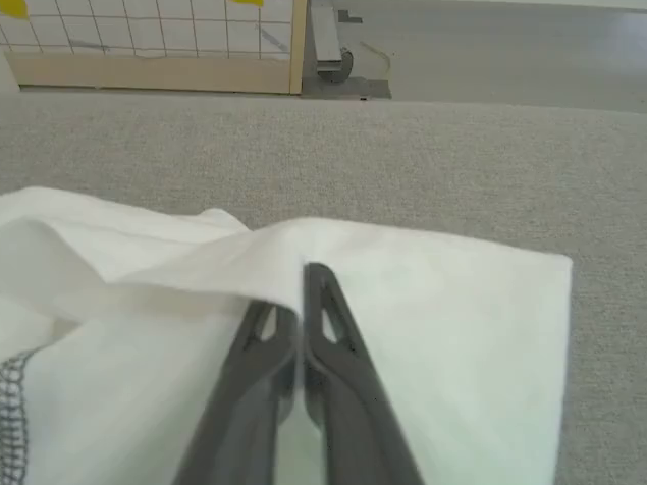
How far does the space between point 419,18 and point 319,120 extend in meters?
0.81

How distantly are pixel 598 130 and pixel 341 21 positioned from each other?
762mm

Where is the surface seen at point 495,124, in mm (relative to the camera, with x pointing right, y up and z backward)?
(96, 66, -289)

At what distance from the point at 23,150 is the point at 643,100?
1.00 m

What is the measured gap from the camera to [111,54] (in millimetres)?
753

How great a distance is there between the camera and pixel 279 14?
709mm

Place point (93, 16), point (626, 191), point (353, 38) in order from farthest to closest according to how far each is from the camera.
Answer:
point (353, 38)
point (93, 16)
point (626, 191)

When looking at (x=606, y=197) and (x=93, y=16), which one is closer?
(x=606, y=197)

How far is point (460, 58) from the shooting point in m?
0.94

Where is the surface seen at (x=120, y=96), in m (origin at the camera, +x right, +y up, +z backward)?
(-0.113, 0.082, -0.268)

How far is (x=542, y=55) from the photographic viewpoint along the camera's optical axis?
3.170ft

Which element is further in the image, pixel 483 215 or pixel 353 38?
pixel 353 38

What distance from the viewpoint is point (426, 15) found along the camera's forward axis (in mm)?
976

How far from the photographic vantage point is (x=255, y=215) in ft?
0.72

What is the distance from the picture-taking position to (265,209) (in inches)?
8.77

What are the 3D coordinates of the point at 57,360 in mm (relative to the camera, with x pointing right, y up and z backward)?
(-74, -33, -135)

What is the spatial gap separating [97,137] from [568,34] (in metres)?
1.03

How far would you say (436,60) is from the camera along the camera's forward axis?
928mm

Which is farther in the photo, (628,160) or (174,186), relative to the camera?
(628,160)

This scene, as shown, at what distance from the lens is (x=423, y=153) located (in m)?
0.26

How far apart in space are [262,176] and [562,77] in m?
0.87

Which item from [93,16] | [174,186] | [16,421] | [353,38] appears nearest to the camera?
[16,421]

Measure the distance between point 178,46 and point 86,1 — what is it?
14.3 centimetres
